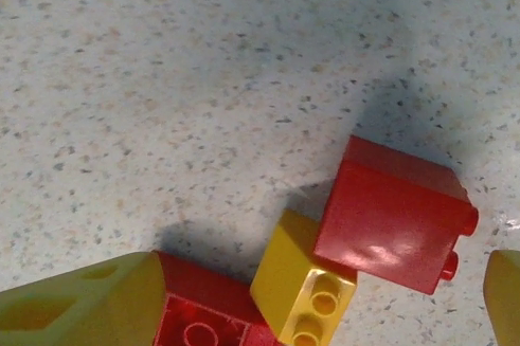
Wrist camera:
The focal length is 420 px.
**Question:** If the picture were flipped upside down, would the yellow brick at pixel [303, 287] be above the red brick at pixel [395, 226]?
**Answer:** yes

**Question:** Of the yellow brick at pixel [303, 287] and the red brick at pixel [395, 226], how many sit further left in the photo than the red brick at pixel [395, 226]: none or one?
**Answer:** one

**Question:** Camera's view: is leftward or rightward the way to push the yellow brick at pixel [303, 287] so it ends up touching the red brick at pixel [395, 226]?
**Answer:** rightward

